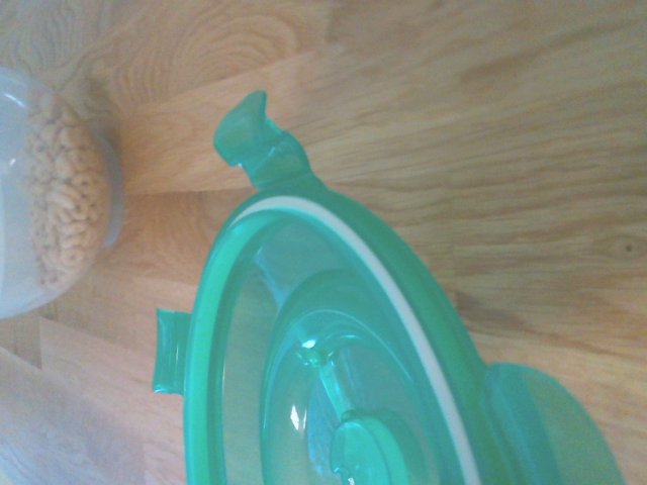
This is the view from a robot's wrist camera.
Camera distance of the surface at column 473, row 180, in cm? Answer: 19.2
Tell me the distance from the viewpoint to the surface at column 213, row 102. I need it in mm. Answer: 301
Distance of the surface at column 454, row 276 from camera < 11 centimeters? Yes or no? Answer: No
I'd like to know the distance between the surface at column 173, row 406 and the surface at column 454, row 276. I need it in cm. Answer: 22.7
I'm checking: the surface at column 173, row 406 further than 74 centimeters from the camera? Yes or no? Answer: No
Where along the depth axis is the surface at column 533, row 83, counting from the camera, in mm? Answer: 172
